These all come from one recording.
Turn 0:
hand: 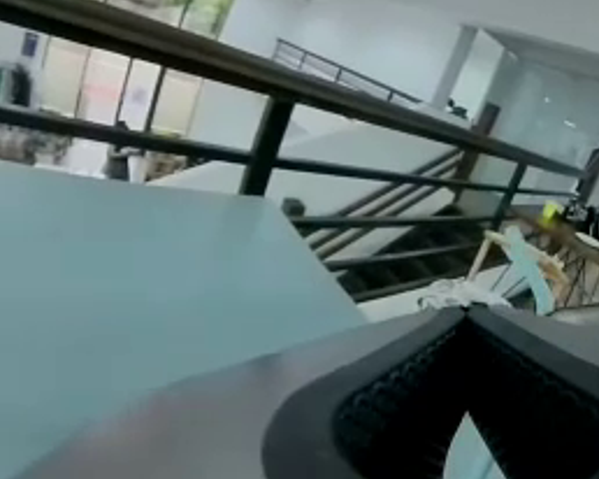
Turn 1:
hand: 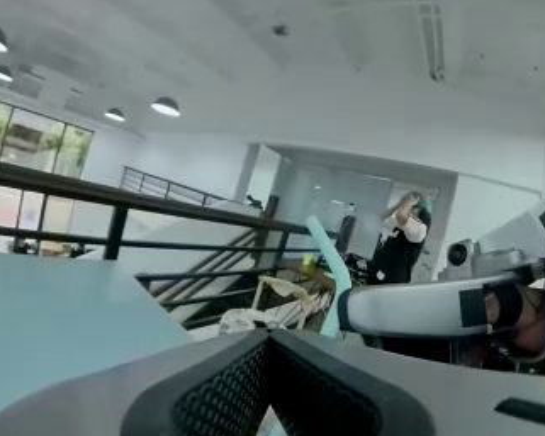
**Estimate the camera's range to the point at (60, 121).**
Approximately 5109 mm.

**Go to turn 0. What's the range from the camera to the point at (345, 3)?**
The camera is 5236 mm from the point at (345, 3).

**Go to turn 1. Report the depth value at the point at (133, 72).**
Estimated at 4992 mm.

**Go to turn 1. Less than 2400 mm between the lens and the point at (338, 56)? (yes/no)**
no

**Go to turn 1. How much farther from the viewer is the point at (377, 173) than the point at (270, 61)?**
Something like 819 mm.

